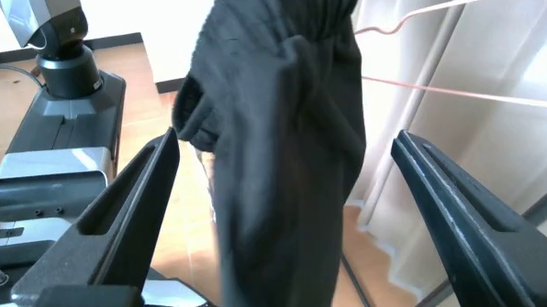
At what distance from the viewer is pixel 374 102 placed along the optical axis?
3.471 ft

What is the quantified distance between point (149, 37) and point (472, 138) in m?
1.926

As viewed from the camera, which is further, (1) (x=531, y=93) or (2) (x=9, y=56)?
(2) (x=9, y=56)

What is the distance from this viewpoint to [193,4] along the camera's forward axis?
1.873m

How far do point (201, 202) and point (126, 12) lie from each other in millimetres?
1924

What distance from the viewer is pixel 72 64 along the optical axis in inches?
19.20

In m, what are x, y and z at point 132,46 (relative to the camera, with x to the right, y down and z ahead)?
(-1.245, -0.949, 2.557)

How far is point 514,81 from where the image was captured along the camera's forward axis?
1.985ft

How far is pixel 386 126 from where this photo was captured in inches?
41.00

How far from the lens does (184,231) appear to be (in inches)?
53.47

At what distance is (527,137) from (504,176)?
131 mm

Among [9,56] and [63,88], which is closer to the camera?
[63,88]

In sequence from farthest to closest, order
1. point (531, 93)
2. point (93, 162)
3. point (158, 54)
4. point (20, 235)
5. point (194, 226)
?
point (158, 54), point (194, 226), point (531, 93), point (93, 162), point (20, 235)

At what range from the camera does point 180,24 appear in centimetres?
192.8

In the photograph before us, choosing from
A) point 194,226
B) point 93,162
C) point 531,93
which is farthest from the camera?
point 194,226

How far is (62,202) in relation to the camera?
0.413 meters

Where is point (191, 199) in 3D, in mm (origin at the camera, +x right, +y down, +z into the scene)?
(-418, 236, 1486)

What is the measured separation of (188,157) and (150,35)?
2.979 feet

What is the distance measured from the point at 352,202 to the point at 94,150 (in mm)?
1250

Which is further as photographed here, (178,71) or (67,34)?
(178,71)

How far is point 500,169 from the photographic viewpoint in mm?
716

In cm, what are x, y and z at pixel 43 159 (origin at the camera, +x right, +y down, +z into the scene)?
(-34.9, 1.0, 43.1)

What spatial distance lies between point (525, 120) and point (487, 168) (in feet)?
0.537
